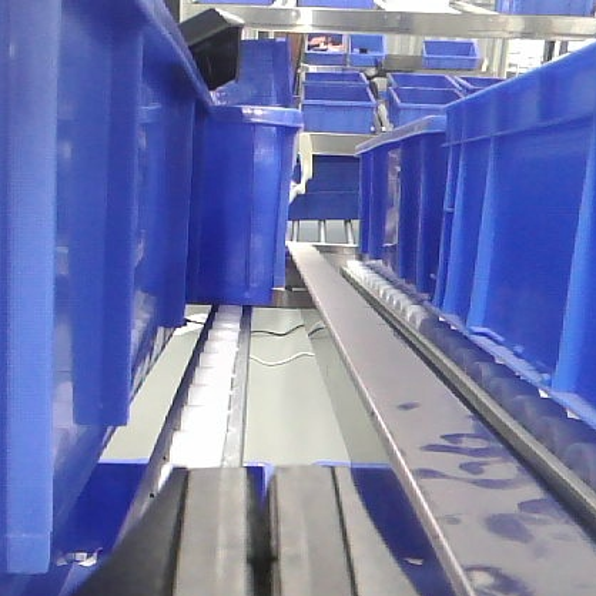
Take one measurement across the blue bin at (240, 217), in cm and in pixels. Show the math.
Physical size ≈ 17.9 cm
Edges: (230, 303), (253, 108)
Size in pixels = √((253 - 230)² + (303 - 108)²) = 196 px
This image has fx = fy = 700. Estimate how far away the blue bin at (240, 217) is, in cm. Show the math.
Depth = focal length × physical size / size in pixels = 700 × 17.9 / 196 = 63.9 cm
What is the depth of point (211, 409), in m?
0.393
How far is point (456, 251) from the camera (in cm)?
51.0
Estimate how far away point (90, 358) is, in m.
0.255
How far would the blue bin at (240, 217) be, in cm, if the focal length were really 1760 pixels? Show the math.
Depth = focal length × physical size / size in pixels = 1760 × 17.9 / 196 = 160.7 cm
